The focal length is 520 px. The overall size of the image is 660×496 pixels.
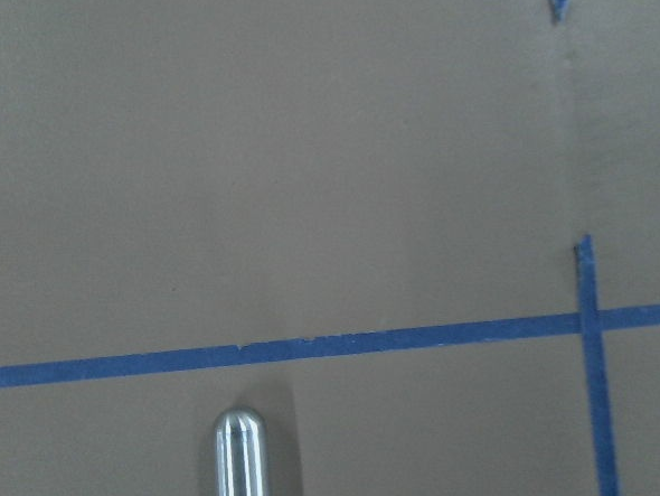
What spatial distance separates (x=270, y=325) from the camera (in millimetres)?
249

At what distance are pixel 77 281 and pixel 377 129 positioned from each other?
16.4 centimetres

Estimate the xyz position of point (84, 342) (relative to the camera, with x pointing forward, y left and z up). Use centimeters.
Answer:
(24.8, 11.8, -4.5)

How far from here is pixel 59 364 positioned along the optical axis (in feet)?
0.81

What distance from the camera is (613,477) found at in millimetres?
245

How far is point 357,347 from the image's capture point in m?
0.25

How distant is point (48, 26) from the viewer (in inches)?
10.25

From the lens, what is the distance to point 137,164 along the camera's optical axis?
0.26 metres

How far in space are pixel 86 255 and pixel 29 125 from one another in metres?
0.07

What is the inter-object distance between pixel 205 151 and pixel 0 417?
16.1 centimetres

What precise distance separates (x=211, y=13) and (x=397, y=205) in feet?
0.44

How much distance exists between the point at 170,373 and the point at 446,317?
0.442 feet

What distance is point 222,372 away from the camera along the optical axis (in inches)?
9.75

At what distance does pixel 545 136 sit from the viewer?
0.26 meters

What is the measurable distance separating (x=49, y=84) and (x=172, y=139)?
0.225 feet

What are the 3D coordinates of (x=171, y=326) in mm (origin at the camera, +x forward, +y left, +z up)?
(249, 76, -38)

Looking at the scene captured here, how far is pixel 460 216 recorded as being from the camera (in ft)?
0.83

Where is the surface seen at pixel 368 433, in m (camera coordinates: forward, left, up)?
(0.246, -0.018, -0.088)
